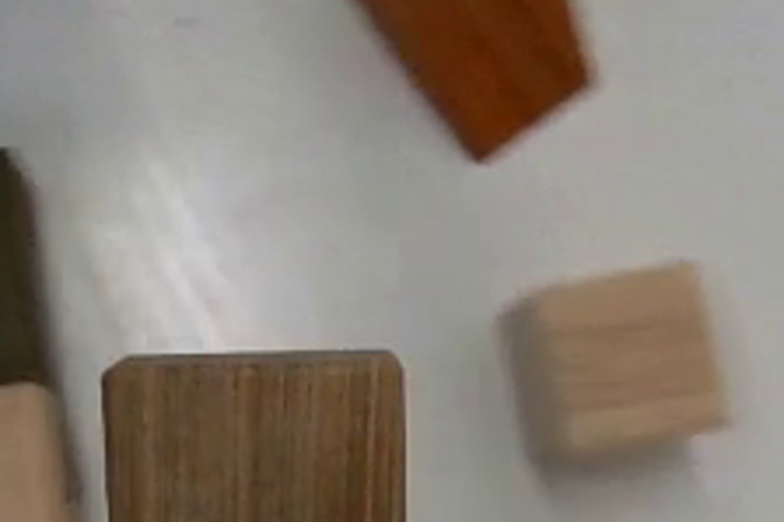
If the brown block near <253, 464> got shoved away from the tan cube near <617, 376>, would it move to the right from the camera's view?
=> No.
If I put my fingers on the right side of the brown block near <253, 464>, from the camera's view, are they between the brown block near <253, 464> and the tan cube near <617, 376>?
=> Yes.
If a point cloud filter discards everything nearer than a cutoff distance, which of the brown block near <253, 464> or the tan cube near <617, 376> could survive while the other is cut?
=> The tan cube.
